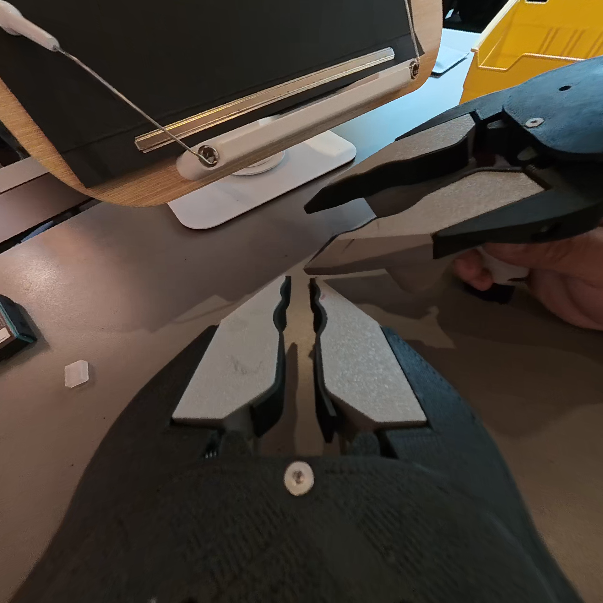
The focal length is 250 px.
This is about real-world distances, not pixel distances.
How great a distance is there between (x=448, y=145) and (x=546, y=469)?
181 millimetres

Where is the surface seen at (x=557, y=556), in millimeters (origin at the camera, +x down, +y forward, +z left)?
(121, 120, -121)

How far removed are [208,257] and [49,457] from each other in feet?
0.558

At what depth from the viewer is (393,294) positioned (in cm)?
20.2

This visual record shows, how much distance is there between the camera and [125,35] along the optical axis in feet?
0.428

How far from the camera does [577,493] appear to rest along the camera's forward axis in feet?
0.432

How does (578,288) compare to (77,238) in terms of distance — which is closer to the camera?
(578,288)

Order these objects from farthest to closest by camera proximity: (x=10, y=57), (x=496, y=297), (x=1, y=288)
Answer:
(x=1, y=288)
(x=496, y=297)
(x=10, y=57)

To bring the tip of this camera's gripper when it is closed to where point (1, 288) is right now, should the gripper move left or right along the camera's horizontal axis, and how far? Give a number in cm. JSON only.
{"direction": "left", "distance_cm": 26.5}

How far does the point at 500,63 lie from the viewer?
1.050 feet

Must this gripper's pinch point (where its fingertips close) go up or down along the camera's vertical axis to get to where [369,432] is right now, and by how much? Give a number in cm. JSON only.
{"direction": "down", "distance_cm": 4.7}

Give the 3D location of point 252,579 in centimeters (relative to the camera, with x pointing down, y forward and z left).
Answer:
(4.2, 3.8, 0.7)

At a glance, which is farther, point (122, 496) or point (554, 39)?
point (554, 39)

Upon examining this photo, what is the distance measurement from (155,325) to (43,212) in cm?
22.2

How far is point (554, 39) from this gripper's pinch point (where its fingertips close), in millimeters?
428

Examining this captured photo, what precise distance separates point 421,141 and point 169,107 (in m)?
0.145

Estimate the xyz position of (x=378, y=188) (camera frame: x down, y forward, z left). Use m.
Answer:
(-0.069, 0.155, -0.047)

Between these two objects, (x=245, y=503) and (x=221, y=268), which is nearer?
(x=245, y=503)

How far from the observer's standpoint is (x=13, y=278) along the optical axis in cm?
23.0

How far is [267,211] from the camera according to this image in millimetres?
263

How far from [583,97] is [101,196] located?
235 millimetres

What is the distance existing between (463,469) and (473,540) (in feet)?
0.048

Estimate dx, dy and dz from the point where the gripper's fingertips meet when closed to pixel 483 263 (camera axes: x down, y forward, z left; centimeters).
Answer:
(-1.1, 1.3, -12.0)

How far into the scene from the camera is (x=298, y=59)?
175 millimetres

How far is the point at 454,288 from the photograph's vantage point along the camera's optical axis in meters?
0.202

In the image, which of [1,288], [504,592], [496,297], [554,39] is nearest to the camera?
[504,592]

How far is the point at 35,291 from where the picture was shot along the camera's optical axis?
22.1 centimetres
